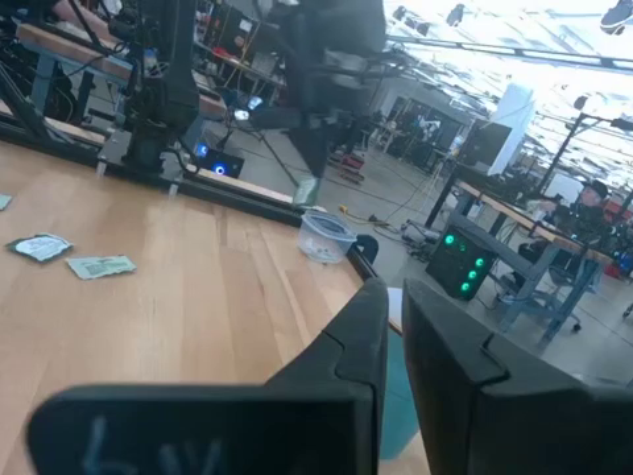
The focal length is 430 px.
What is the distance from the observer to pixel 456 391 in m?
0.066

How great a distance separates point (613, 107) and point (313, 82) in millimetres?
5053

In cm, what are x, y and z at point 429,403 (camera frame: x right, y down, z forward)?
(2.2, 3.2, 8.0)

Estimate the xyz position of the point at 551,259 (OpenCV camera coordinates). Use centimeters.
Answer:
(173.8, 16.1, 303.3)

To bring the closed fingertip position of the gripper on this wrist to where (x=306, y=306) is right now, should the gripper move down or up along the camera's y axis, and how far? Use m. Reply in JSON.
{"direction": "down", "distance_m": 0.070}

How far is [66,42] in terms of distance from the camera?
178.7 centimetres

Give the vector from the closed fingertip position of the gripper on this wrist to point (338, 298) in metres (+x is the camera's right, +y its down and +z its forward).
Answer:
(0.014, 0.069, 0.501)

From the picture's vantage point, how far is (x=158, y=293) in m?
0.451

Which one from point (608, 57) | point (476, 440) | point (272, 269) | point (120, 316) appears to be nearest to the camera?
point (476, 440)

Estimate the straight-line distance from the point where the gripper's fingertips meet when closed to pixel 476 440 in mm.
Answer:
50

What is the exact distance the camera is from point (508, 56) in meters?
4.675

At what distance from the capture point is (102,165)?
67.9cm

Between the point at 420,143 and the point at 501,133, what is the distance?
145.4 centimetres

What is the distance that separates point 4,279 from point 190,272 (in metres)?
0.178

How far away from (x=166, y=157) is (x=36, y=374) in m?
0.504

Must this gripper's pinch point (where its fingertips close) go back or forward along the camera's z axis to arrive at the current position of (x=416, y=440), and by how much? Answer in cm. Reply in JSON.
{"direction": "forward", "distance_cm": 29.3}

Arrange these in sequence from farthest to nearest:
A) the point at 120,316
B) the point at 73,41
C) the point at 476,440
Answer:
1. the point at 73,41
2. the point at 120,316
3. the point at 476,440

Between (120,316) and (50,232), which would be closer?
(120,316)

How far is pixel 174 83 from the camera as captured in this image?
66.6cm

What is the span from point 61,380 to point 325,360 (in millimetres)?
314

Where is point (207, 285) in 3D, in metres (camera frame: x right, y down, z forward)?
(-0.124, 0.056, 0.504)

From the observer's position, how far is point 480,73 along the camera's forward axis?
15.789 feet

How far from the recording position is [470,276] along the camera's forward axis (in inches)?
132.44

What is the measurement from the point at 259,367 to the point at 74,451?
0.385 meters

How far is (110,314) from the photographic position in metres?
0.393

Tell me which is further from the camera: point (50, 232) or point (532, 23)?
point (532, 23)

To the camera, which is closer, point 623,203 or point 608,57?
point 623,203
